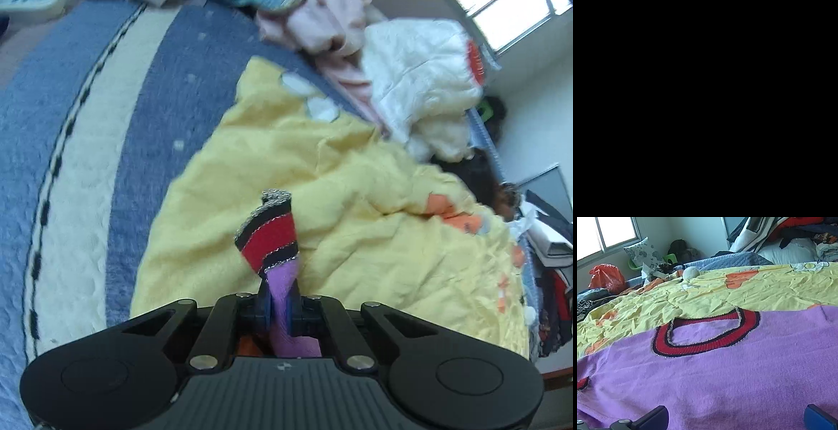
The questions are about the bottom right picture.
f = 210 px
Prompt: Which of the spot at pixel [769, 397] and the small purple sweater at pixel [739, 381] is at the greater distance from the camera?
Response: the small purple sweater at pixel [739, 381]

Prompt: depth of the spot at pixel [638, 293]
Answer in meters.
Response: 0.824m

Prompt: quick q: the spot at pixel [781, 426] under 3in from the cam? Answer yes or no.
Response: no

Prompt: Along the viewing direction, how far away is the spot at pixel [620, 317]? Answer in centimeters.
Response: 56.5cm

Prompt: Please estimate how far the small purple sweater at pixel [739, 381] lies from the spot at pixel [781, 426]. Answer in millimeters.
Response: 66mm

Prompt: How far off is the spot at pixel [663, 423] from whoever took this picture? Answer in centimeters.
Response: 11.6cm

